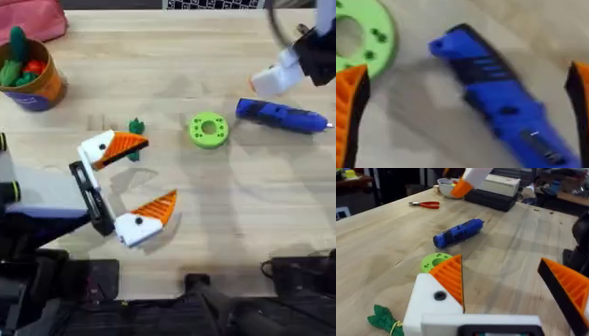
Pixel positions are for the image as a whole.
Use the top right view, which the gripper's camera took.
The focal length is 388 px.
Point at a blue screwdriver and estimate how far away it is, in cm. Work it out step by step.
Pixel: (515, 126)
Endpoints: (494, 136), (537, 100)
Size in pixels = √((537 − 494)² + (136 − 100)²) = 56 px
Real size ≈ 5.1 cm
Depth = focal length × real size / size in pixels = 388 × 5.1 / 56 = 35.3 cm
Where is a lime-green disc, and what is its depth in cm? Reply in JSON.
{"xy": [344, 32], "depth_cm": 36.6}
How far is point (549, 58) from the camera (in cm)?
38.7
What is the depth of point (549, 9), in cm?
38.7
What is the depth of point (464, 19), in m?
0.38
